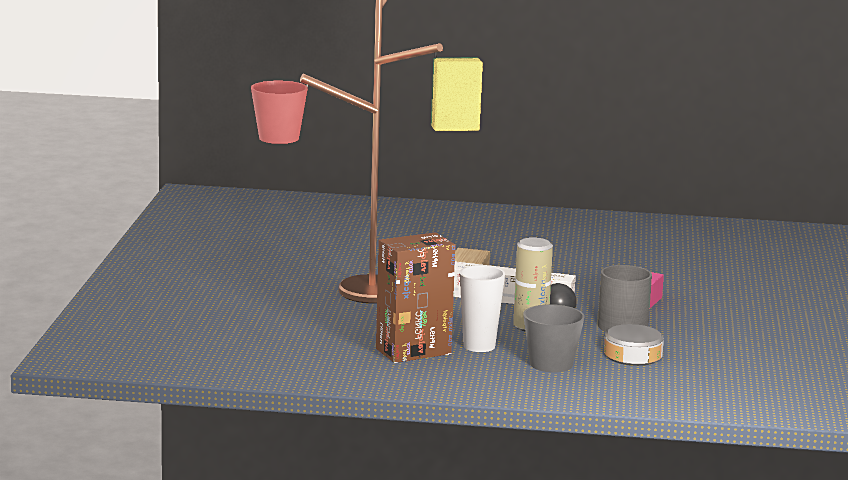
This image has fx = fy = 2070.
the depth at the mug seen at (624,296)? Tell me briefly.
3.07 meters or so.

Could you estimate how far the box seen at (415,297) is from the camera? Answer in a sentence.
I'd estimate 2.93 meters.

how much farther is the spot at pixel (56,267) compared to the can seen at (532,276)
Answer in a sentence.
That's about 2.89 meters.

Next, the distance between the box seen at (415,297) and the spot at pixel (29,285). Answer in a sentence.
They're about 3.06 meters apart.

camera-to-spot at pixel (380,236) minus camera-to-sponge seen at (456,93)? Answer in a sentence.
The spot at pixel (380,236) is farther by 0.49 meters.

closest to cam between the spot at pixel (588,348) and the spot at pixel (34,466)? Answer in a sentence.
That would be the spot at pixel (588,348).

